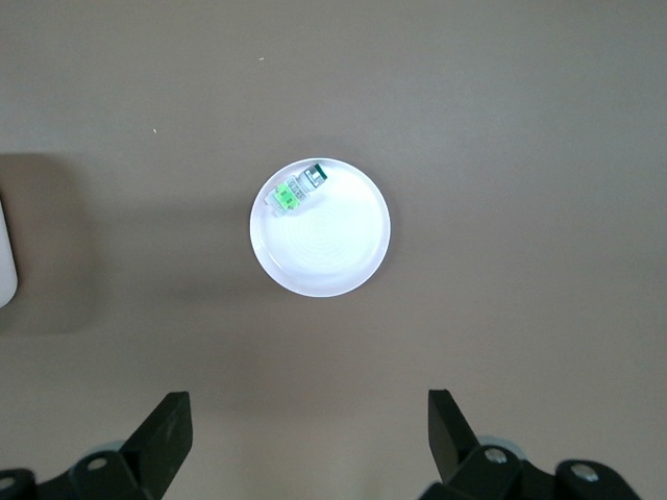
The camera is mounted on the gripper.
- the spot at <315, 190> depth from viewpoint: 524 millimetres
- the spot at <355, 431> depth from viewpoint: 606 millimetres
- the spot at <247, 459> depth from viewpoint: 621 millimetres
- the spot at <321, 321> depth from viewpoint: 571 millimetres
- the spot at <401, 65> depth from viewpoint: 498 millimetres
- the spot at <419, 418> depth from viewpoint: 598 millimetres
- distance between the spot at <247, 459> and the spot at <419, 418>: 273 millimetres
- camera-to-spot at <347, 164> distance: 525 millimetres
